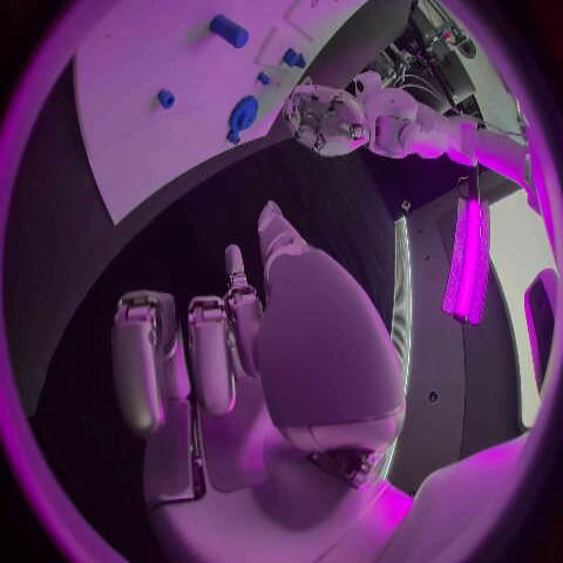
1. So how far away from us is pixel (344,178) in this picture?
1.430 metres.
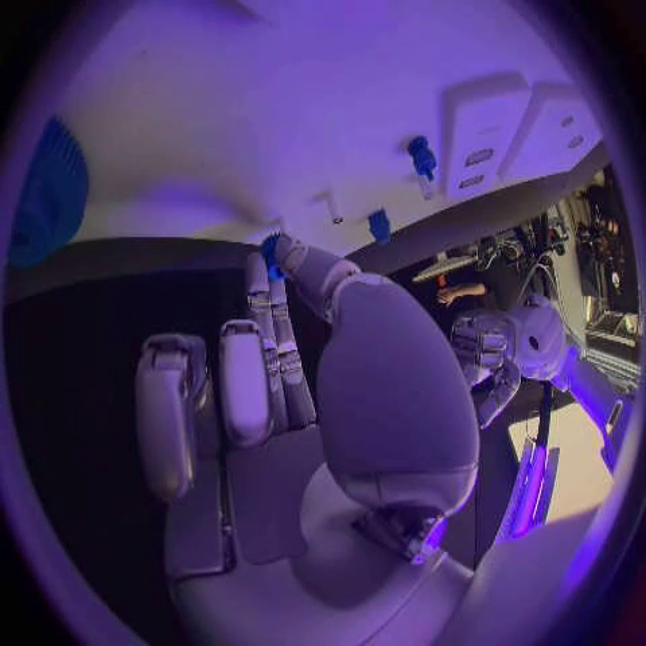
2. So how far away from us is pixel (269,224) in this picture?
0.128 metres.
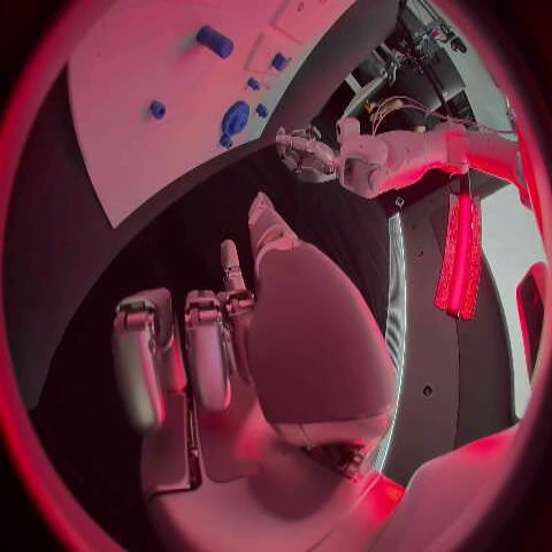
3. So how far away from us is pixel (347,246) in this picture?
1.203 metres.
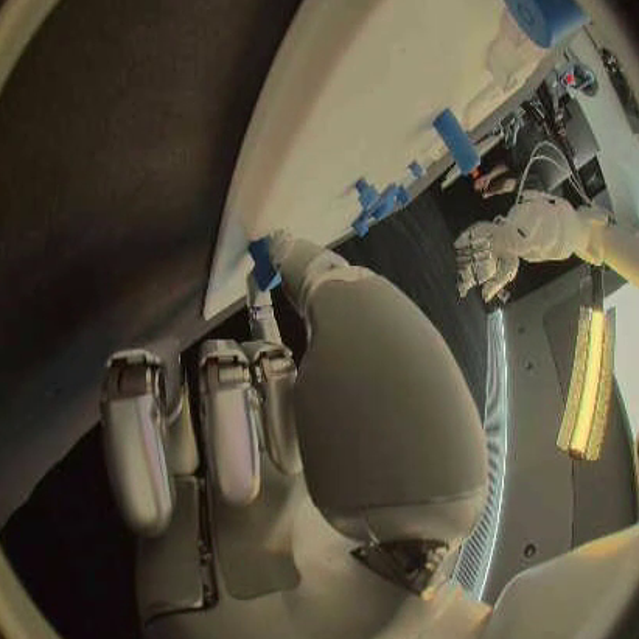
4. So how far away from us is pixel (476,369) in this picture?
1.507 metres.
